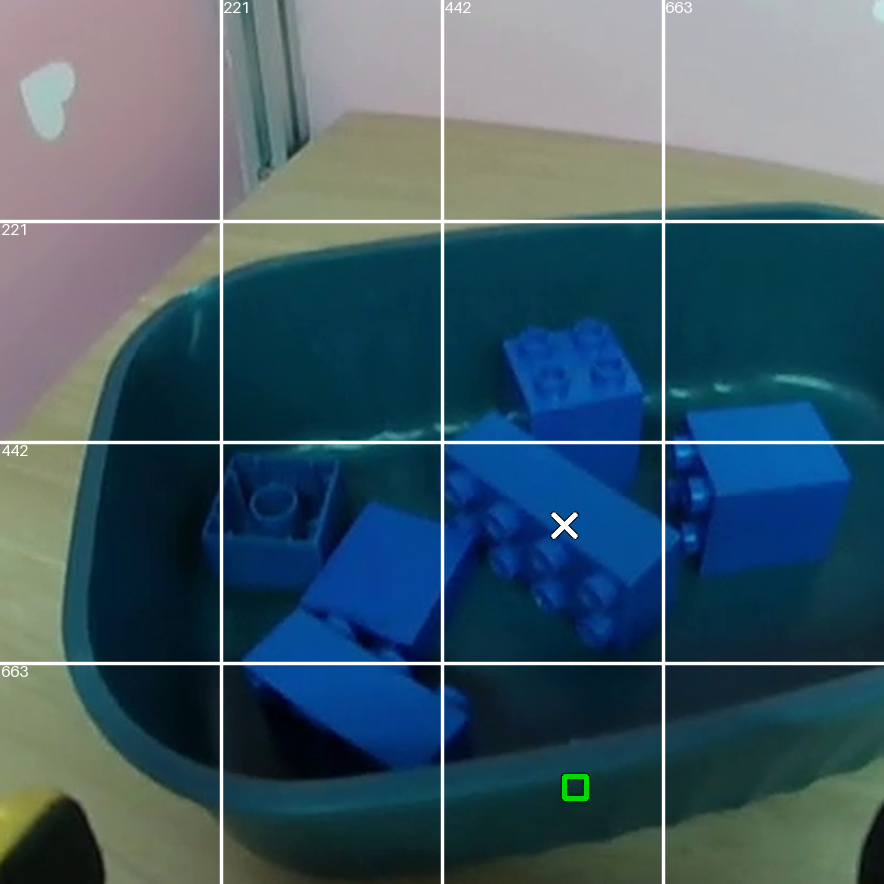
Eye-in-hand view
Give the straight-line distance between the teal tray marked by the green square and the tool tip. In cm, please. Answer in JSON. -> {"estimate_cm": 4.6}
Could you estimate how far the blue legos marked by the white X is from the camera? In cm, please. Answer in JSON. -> {"estimate_cm": 21.2}
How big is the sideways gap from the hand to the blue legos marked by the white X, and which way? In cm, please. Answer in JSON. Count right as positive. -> {"right_cm": 2.0}
